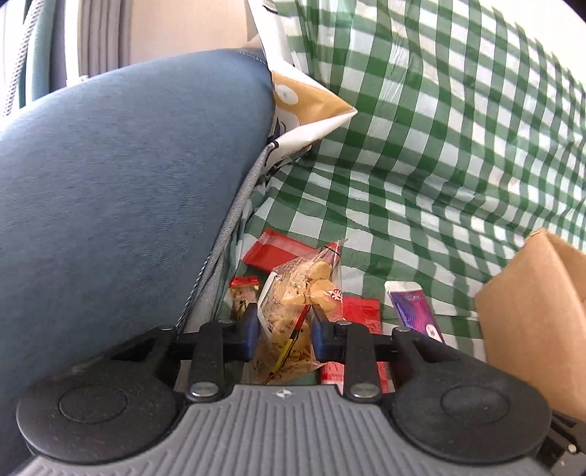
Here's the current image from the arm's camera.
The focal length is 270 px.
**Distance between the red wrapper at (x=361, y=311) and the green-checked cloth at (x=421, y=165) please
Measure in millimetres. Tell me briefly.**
The distance is about 271 millimeters.

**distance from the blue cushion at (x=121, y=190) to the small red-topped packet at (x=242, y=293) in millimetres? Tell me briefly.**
Around 145 millimeters, point to point.

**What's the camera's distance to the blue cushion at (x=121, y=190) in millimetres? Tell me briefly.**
It's 103 millimeters away.

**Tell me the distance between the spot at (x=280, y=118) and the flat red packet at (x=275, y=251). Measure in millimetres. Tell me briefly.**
Close to 184 millimeters.

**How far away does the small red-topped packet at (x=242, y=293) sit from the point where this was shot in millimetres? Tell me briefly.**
The depth is 227 millimeters.

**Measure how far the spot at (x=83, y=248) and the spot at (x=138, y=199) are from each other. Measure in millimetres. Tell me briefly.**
That's roughly 38 millimeters.

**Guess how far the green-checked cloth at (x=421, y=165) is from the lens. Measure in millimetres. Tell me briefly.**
The camera is 376 millimeters from the green-checked cloth at (x=421, y=165).

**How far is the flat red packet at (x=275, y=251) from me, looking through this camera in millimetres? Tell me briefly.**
Somewhere near 269 millimeters.

